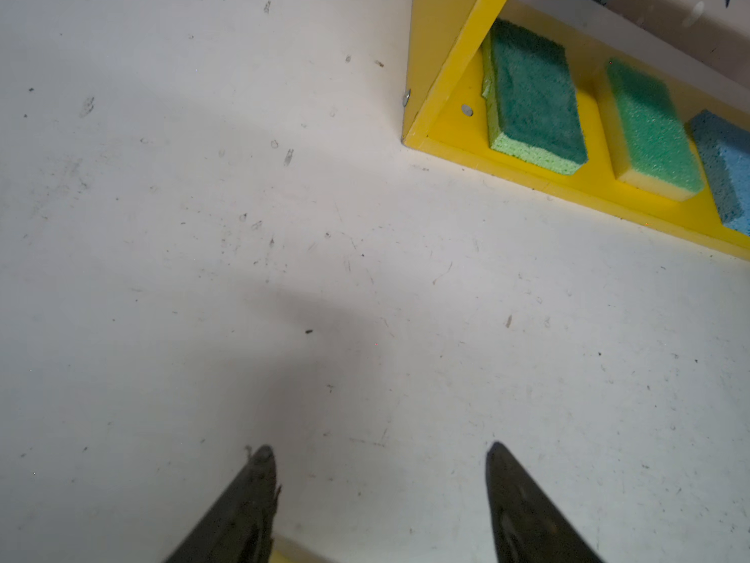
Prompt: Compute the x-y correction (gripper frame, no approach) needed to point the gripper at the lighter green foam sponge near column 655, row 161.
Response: right by 21.1 cm and up by 3.7 cm

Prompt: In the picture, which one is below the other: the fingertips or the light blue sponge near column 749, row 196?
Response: the fingertips

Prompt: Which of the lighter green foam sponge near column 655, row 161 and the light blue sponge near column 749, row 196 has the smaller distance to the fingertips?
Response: the lighter green foam sponge

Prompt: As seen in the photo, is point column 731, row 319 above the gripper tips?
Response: yes

